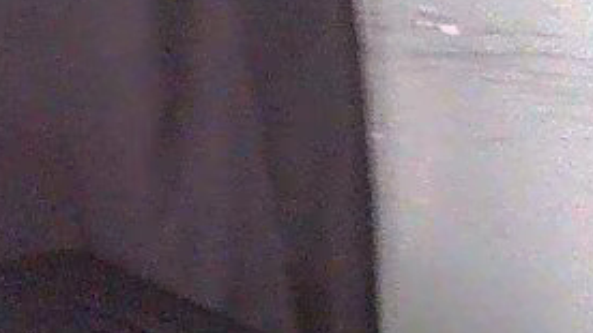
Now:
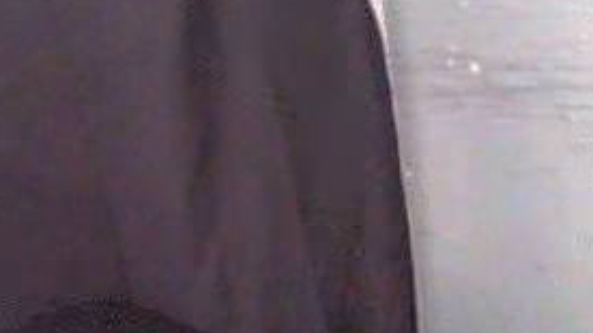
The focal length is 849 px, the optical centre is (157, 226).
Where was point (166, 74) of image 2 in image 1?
[135, 24]
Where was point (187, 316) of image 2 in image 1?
[149, 273]
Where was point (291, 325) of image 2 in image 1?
[253, 285]
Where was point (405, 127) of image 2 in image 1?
[376, 90]
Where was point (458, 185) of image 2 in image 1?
[426, 150]
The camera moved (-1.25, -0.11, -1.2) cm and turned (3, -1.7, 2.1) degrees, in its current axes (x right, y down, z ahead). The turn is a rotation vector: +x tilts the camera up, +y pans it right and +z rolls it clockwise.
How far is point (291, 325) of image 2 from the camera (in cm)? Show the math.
Same point in image 1: (253, 285)
Lens distortion: small
Corrected for the turn = (253, 285) rotated by (-3, 1.7, -2.1) degrees = (282, 326)
Parallax in x = 282 − 291 = -9 px, too small to triangulate
Estimated depth ≈ 95.6 cm
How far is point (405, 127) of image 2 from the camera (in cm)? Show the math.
Same point in image 1: (376, 90)
Lens distortion: small
Corrected for the turn = (376, 90) rotated by (-3, 1.7, -2.1) degrees = (397, 126)
Parallax in x = 397 − 405 = -8 px, too small to triangulate
Estimated depth ≈ 88.9 cm
